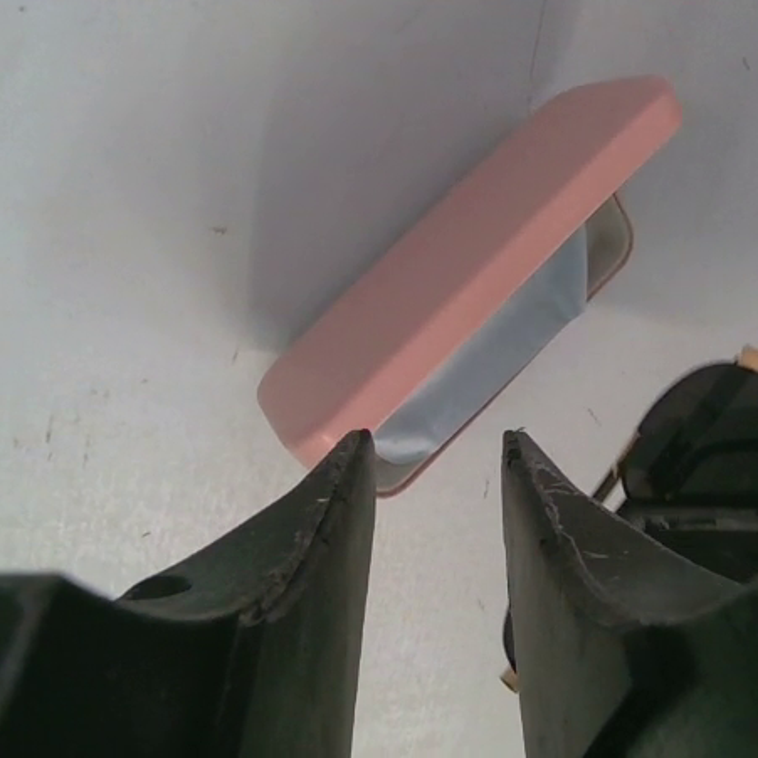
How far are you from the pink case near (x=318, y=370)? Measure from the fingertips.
9.2 cm.
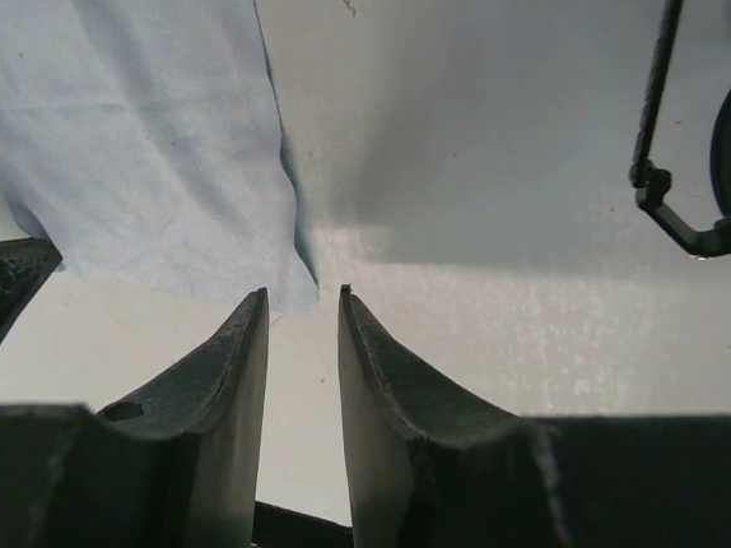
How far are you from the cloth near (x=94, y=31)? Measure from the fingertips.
10.1 cm.
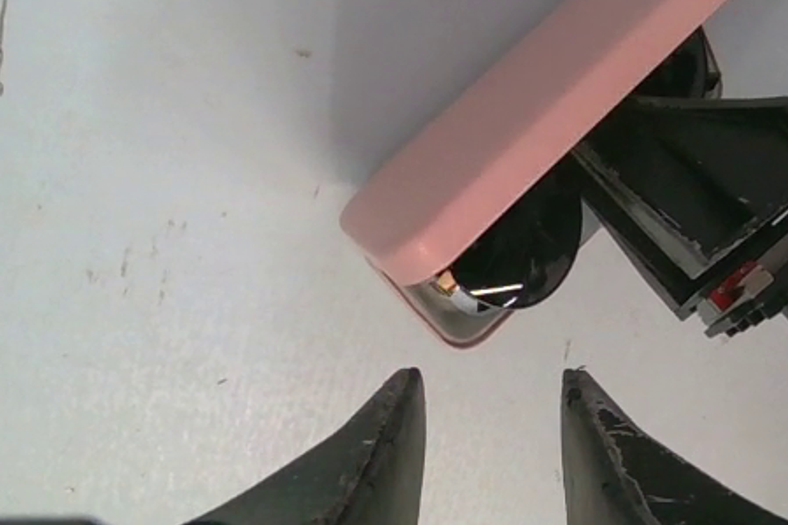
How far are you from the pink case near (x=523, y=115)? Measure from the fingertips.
9.4 cm.
